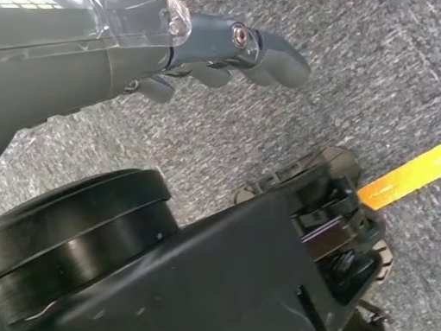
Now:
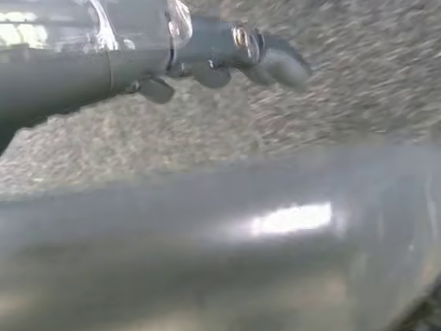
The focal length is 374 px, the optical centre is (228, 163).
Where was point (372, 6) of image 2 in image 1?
[273, 24]
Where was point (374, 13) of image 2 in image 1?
[276, 29]
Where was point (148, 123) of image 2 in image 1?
[94, 164]
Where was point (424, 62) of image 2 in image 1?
[325, 63]
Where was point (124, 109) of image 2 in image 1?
[70, 155]
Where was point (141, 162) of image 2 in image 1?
hidden
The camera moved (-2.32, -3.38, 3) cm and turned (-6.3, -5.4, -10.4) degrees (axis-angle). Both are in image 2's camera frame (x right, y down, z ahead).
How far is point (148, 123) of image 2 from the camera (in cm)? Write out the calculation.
In image 1: (94, 164)
Lens distortion: small
With the camera's turn undone = (94, 164) rotated by (6.3, 5.4, 10.4) degrees = (137, 103)
Shift in y = 103 − 123 = -20 px
Pixels from centre = 103 − 163 = -60 px
Depth = (focal length × move down − pixels from centre × move ahead) ÷ shift = (374 × (-3.38) − (-60) × 3) ÷ (-20) = (-1264.12 − (-180)) ÷ (-20) = -1084.12 ÷ (-20) = 54.2 cm
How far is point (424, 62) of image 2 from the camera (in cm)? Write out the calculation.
In image 1: (325, 63)
Lens distortion: small
With the camera's turn undone = (325, 63) rotated by (6.3, 5.4, 10.4) degrees = (389, 38)
Shift in x = 389 − 424 = -35 px
Pixels from centre = 389 − 228 = 161 px
Depth = (focal length × move right − pixels from centre × move ahead) ÷ shift = (374 × (-2.32) − 161 × 3) ÷ (-35) = (-867.68 − 483) ÷ (-35) = -1350.68 ÷ (-35) = 38.6 cm
